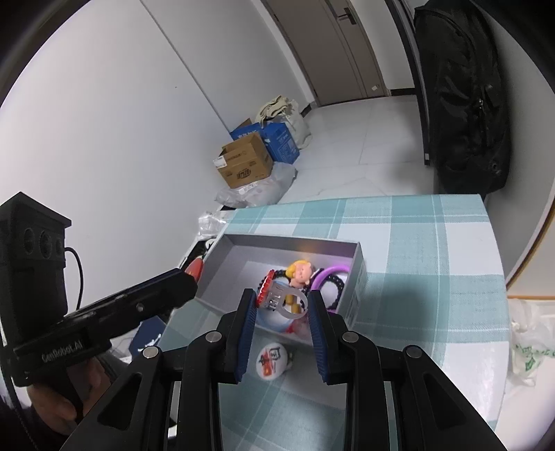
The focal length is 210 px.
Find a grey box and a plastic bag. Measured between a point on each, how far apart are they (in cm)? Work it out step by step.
Grey box: pixel (238, 262), depth ≈ 30.1 cm
Plastic bag: pixel (266, 191), depth ≈ 108.7 cm
Gap in the image plane ≈ 28.4 cm
Depth gap = 108.7 - 30.1 = 78.6 cm
Distance = √(gap in the image plane² + depth gap²) = √(28.4² + 78.6²) = 83.6 cm
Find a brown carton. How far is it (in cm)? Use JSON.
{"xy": [243, 162], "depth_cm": 107.1}
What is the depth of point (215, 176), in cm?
119.2
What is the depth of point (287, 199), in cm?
114.6
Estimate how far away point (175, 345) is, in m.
0.260
